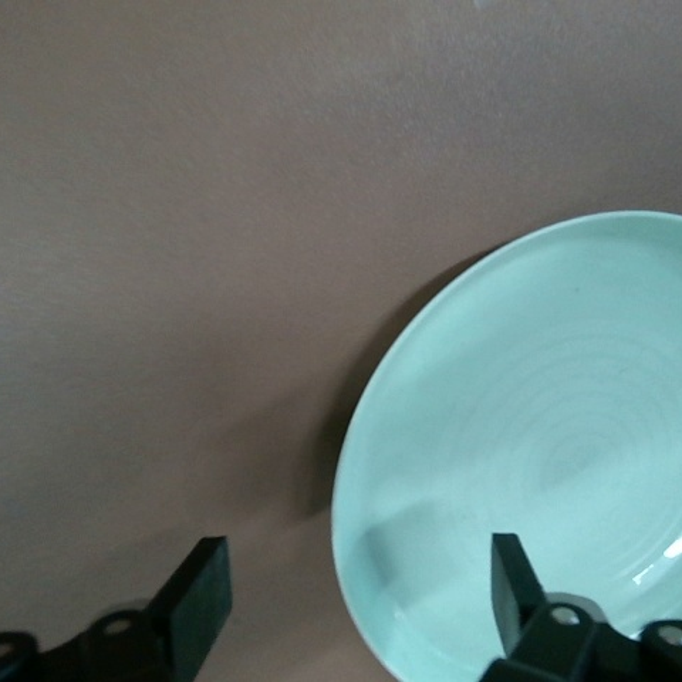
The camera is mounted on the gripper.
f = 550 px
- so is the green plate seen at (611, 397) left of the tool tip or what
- no
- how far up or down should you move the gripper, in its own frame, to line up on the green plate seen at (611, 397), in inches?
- 1.6 inches up
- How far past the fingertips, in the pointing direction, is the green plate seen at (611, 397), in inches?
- about 1.3 inches
